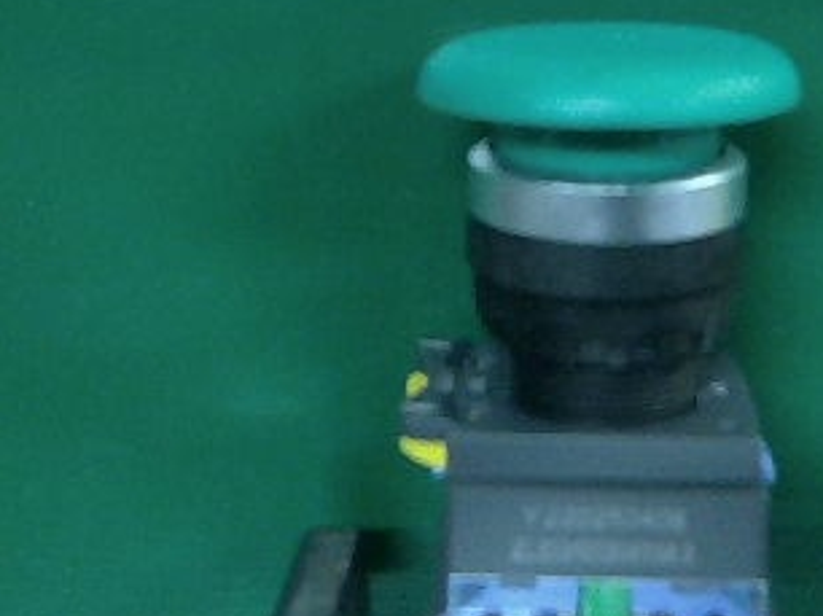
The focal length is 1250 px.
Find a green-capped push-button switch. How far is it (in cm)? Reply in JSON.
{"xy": [582, 98], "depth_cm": 12.4}
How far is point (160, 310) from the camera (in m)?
0.15
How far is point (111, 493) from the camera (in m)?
0.15
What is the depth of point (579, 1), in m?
0.14
